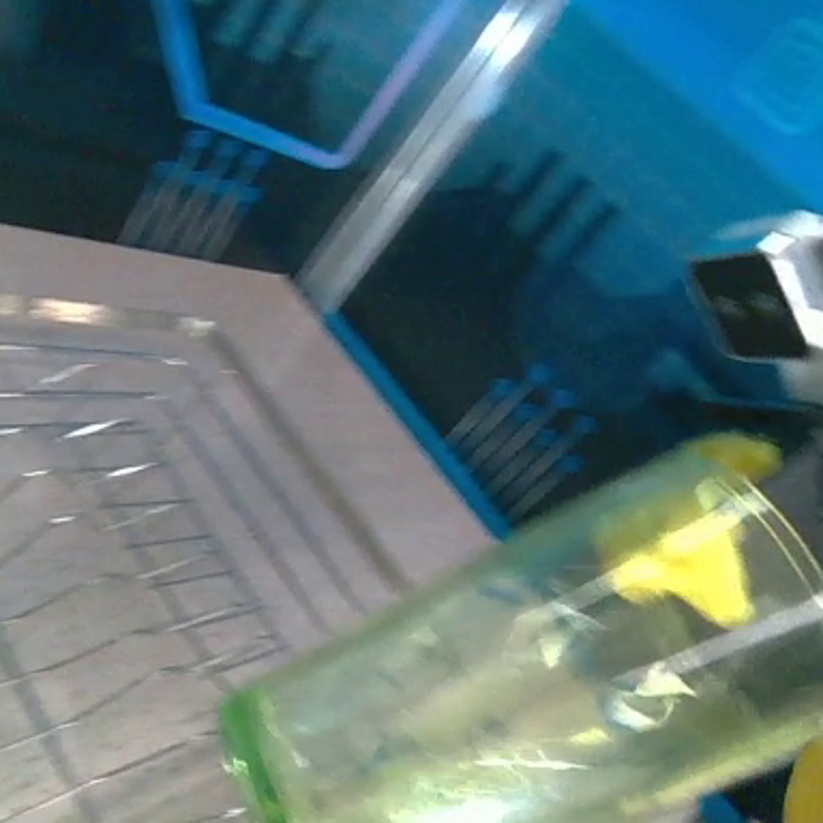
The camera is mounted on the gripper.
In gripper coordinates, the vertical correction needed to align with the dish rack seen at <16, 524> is 17cm down.
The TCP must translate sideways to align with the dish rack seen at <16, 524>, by 21cm to the left.
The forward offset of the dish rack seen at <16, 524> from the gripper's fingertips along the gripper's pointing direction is 35cm.
